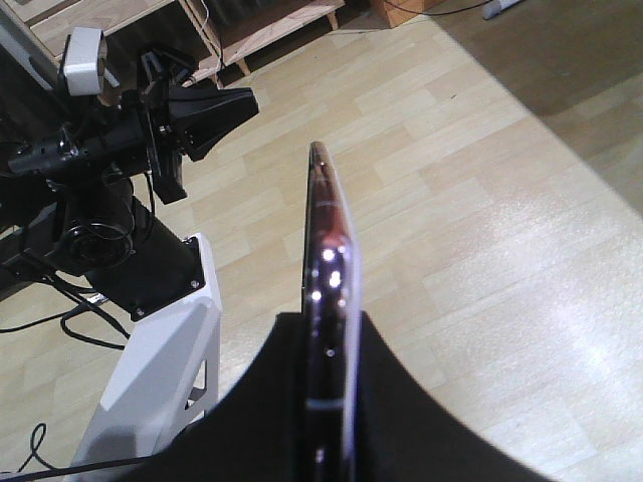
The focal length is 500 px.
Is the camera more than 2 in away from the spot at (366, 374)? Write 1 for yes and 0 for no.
1
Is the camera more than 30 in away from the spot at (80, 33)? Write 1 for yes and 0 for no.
0
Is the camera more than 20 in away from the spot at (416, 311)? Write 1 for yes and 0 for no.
1
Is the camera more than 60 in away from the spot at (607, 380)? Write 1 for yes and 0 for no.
0
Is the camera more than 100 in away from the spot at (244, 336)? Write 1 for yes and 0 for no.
0
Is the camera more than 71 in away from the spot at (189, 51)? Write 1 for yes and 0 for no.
1
